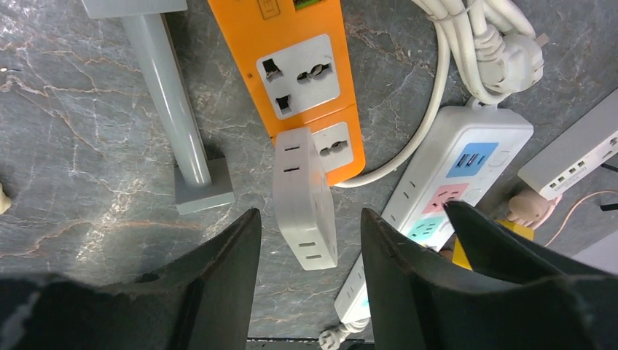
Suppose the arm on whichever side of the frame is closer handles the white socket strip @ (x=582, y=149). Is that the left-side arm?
no
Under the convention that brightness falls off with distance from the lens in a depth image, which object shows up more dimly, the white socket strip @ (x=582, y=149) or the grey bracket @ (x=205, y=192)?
the white socket strip
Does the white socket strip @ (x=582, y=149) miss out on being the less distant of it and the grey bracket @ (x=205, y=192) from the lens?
yes
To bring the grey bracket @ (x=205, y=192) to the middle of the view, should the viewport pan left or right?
left
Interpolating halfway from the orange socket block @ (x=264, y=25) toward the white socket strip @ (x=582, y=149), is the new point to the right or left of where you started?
right
